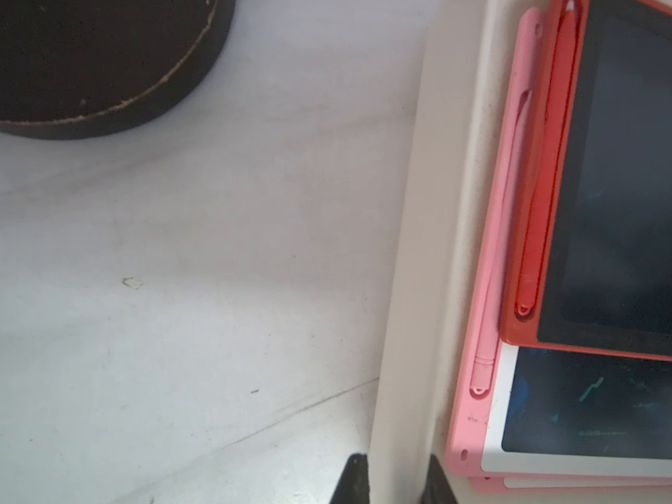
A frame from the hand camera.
Q: Checking: how far is the surface at (x=301, y=245) from my camera right now? Answer in centimeters. Answer in JSON.
A: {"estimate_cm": 14.6}
Q: Estimate the distance that separates the surface at (x=171, y=11) and the surface at (x=292, y=15). Answer in centimeters. Answer in JSON.
A: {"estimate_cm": 4.4}
Q: Looking at this photo, what's the depth of the surface at (x=364, y=280)? Answer in centimeters. Answer in JSON.
A: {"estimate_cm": 14.9}
Q: ok so the surface at (x=171, y=11) and the surface at (x=292, y=15), which one is further away from the camera in this shot
Answer in JSON.
A: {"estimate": "surface at (x=292, y=15)"}
Q: How far would I have to move to get from the surface at (x=577, y=184) to the surface at (x=596, y=208) in a straight line? Answer in centimeters. Answer in JSON.
A: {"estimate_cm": 1.3}
Q: Tell me how far into the scene the surface at (x=501, y=437) sits, measured from the camera. Answer in centimeters. Answer in JSON.
A: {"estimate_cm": 13.9}
Q: How far into the scene is the surface at (x=577, y=184), counting from the camera? Answer in centimeters. Answer in JSON.
A: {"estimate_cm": 12.7}
Q: What distance is the surface at (x=596, y=208) from the camera at? Answer in centimeters. Answer in JSON.
A: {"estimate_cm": 12.8}
